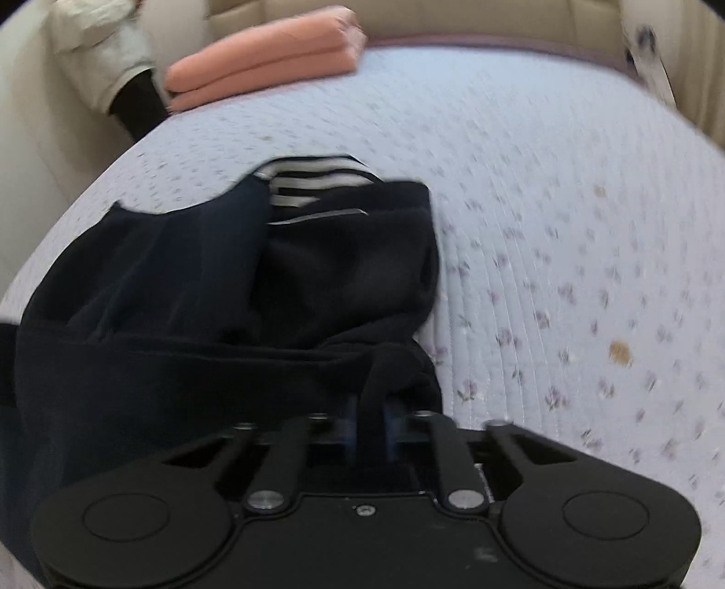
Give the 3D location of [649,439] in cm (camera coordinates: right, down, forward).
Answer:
(22.0, 10.7, 17.3)

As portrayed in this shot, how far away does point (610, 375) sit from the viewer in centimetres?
21.5

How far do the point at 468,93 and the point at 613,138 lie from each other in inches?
13.30

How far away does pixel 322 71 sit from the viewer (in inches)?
32.46

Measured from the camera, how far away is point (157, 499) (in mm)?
47

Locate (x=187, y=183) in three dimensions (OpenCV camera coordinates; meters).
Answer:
(-0.307, -0.199, 0.521)

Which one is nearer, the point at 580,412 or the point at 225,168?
the point at 580,412

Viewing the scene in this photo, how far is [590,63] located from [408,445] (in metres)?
1.663

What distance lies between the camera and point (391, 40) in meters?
1.128

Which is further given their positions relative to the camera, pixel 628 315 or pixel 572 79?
pixel 572 79

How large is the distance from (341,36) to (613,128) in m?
0.728

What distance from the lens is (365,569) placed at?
38 millimetres

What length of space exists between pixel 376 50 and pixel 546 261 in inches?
49.88

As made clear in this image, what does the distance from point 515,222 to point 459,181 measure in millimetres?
99

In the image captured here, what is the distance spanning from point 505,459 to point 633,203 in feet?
1.567

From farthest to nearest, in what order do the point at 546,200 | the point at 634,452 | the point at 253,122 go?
the point at 253,122 → the point at 546,200 → the point at 634,452

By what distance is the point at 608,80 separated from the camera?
841mm

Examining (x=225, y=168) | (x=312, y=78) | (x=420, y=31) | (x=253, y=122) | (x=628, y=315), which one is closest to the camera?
(x=628, y=315)

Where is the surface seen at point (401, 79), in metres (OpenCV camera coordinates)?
(0.098, -0.569, 0.764)

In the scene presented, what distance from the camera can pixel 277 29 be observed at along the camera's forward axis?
767mm

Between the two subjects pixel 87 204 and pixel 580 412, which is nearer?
pixel 580 412

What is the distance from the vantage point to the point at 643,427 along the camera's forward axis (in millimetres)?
181

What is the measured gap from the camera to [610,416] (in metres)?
0.195
